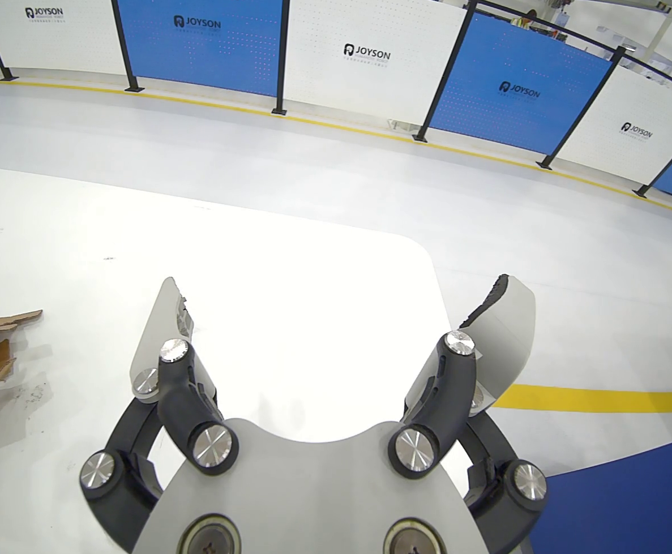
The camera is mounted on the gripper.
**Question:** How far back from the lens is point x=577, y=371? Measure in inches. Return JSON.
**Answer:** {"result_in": 48.2}

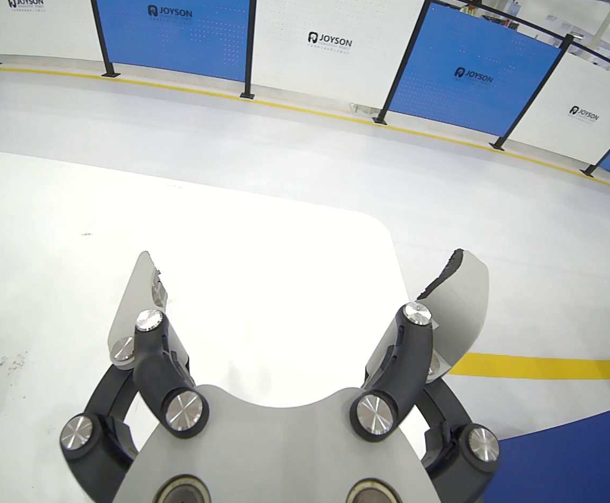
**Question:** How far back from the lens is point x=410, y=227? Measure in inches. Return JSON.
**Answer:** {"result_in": 62.2}

